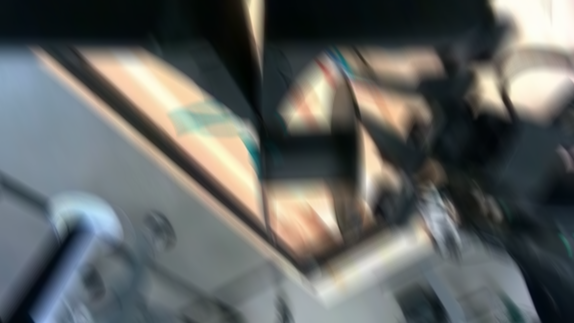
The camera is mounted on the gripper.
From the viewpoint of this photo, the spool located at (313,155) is 12 cm away.
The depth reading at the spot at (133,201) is 145 cm.
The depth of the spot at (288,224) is 60 cm.
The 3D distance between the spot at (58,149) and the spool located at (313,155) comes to 152 cm.
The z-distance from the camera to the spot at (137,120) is 42 cm.
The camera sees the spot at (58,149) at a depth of 125 cm.
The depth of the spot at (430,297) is 233 cm.
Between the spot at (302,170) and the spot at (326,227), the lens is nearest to the spot at (302,170).
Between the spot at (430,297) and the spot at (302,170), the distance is 271 cm.
